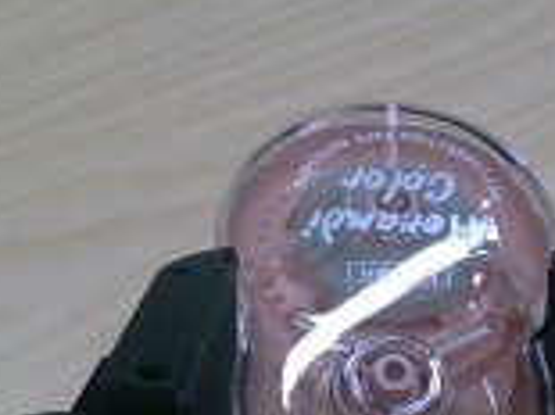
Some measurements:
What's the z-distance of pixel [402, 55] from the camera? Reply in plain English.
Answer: It's 0.230 m away.
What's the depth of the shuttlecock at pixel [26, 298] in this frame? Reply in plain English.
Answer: I can't tell, because I don't see any shuttlecock.
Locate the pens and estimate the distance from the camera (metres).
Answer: The camera can't see the pens from here.
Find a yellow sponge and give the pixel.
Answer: I'd need a view that shows the yellow sponge, and this one doesn't.
